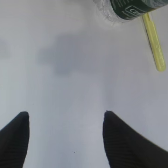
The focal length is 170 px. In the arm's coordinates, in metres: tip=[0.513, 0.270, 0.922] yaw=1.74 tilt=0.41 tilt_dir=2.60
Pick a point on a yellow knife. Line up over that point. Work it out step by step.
Yellow knife: pixel (154, 42)
Spot straight below the gripper: (39, 94)
Gap right in the picture ≈ 0.191 m
Gap up in the picture ≈ 0.082 m
Picture right, in the arm's axes = (cos(yaw), sin(yaw)) = (cos(1.74), sin(1.74)) = (-0.168, 0.986)
Picture up, in the arm's axes = (-sin(yaw), cos(yaw)) = (-0.986, -0.168)
Move = gap right × picture right + gap up × picture up = 0.191 × (-0.168, 0.986) + 0.082 × (-0.986, -0.168) = (-0.113, 0.175) m
New position = tip + move = (0.513, 0.270) + (-0.113, 0.175) = (0.400, 0.445) m
Length of the move = √((-0.113)² + 0.175²) = 0.208 m
Lined up to begin with (within 0.02 m)? 0.208 ≥ 0.02, so no
